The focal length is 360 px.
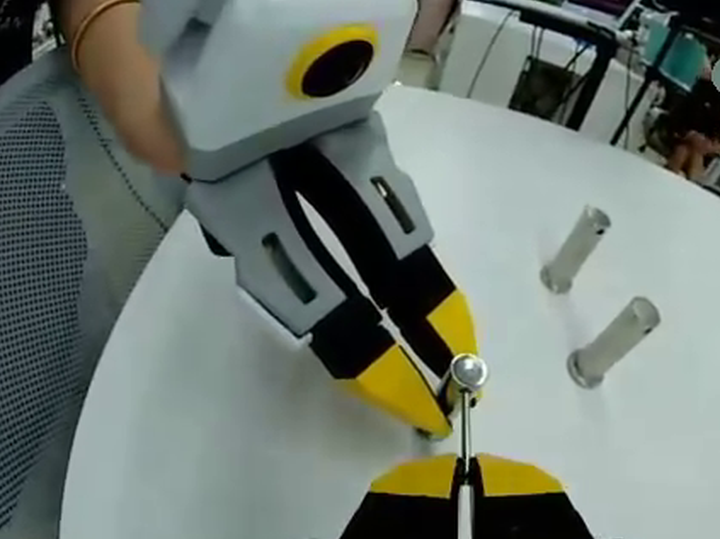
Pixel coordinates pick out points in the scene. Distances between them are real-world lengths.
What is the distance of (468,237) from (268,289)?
0.591ft

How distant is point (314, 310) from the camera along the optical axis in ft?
0.383

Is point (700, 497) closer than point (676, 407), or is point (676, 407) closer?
point (700, 497)

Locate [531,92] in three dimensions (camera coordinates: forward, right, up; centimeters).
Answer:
(172.1, 91.5, 104.4)

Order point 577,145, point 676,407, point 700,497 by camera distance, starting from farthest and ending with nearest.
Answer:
point 577,145, point 676,407, point 700,497

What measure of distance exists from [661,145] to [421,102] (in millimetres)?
2060

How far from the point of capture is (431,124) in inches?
14.93

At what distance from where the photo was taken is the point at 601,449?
14.7 centimetres

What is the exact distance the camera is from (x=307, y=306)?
4.58 inches

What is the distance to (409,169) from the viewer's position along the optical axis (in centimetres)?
31.0

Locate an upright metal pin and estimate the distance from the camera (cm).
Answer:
(468, 374), 11.3 cm

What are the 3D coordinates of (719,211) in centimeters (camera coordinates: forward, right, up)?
(38.2, 59.6, 12.0)

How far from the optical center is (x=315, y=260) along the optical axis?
12.1 centimetres

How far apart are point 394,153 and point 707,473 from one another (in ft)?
1.210

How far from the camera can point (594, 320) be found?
20.9 centimetres

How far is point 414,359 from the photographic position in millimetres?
186

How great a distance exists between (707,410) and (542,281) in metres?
0.169

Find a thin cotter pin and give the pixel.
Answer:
(463, 432)

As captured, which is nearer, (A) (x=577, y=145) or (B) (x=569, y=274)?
(B) (x=569, y=274)
